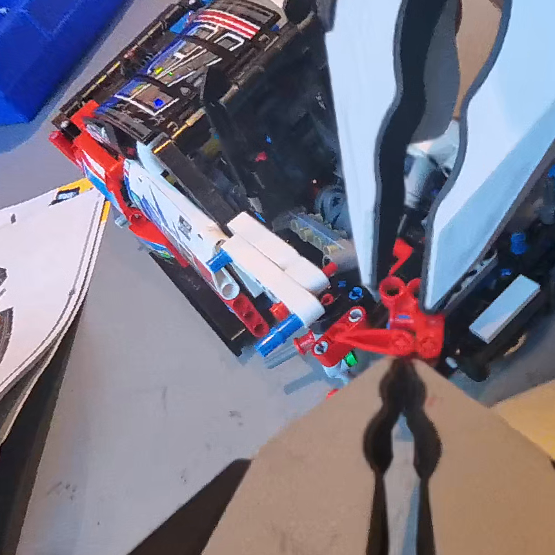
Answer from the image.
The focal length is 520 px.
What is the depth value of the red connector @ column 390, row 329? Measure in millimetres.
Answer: Approximately 149 mm
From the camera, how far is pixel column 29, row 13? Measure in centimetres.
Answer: Approximately 50.8 cm
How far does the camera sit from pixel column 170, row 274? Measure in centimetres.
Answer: Approximately 28.3 cm
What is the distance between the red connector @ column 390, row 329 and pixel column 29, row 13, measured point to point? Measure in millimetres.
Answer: Approximately 456 mm
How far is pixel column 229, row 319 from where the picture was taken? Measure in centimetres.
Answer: Approximately 23.9 cm
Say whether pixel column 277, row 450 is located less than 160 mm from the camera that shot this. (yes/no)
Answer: Yes
